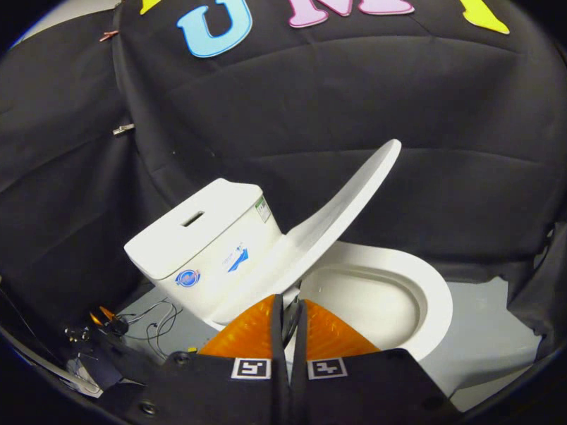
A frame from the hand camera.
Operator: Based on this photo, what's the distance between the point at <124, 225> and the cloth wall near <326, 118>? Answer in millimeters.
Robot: Close to 1141 millimeters.
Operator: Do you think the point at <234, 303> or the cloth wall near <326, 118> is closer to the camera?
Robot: That would be the point at <234, 303>.
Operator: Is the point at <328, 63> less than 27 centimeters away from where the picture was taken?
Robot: no
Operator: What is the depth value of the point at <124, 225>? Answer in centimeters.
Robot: It's about 103.4 centimeters away.
